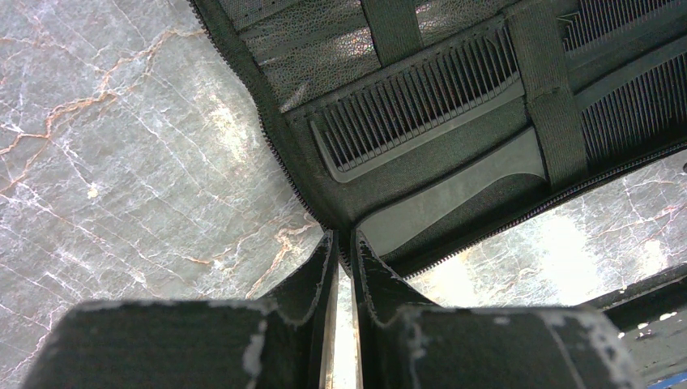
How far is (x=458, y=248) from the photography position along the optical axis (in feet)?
0.528

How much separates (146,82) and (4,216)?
0.082 m

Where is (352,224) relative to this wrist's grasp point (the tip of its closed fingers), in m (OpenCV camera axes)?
(0.004, -0.006, 0.003)

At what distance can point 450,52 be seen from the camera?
0.133m

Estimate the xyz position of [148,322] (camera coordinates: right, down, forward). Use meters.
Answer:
(-0.019, 0.012, 0.033)

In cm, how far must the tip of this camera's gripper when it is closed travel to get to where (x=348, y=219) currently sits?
0.9

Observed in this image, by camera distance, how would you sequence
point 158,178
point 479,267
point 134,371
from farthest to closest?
point 479,267
point 158,178
point 134,371

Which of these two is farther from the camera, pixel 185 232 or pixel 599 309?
pixel 599 309

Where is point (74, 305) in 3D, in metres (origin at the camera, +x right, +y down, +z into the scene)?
(-0.125, 0.050, 0.158)

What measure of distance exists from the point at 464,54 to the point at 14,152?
0.176 metres

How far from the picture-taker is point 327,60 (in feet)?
0.429

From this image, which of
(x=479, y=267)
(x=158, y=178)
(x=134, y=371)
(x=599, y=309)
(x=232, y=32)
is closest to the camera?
(x=134, y=371)

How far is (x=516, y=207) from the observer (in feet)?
0.528

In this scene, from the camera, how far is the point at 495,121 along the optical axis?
5.74 inches

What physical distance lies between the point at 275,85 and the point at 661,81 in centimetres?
16.3

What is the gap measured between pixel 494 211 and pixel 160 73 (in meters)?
0.150

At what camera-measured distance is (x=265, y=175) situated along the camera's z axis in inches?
5.91

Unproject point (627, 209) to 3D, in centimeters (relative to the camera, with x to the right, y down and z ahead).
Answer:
(14.7, 0.7, 18.4)

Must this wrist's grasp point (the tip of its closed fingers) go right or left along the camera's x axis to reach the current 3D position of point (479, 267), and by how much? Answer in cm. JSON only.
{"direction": "right", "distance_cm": 7.0}

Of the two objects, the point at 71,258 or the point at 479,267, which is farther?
the point at 479,267

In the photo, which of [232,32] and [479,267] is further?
[479,267]

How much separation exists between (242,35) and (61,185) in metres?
0.095

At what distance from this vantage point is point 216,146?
0.143 m

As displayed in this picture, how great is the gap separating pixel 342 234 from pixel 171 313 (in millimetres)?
120

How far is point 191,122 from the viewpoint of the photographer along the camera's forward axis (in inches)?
5.44

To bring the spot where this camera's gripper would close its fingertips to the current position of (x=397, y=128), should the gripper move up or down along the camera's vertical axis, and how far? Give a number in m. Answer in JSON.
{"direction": "up", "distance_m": 0.045}

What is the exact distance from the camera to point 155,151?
0.140 m
